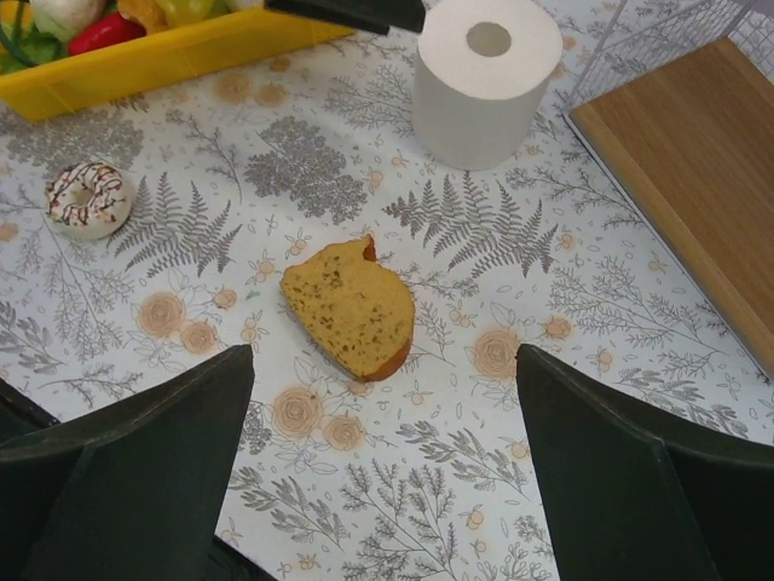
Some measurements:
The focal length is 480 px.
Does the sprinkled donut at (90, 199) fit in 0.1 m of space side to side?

yes

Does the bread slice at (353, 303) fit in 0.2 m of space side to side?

yes

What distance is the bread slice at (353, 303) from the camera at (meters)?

about 0.38 m

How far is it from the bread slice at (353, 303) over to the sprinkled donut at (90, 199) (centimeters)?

about 26 cm

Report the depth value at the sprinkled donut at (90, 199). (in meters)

about 0.42 m

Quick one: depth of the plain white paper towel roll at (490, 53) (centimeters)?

about 38 cm

